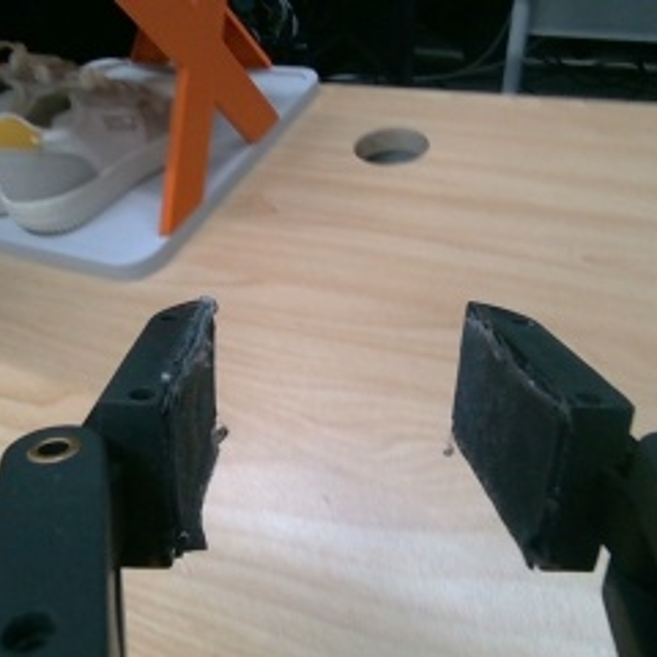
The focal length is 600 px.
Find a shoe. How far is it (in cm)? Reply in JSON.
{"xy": [75, 149], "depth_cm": 33.9}
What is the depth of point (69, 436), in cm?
7.3
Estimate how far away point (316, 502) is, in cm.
22.5
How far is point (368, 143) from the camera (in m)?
0.407
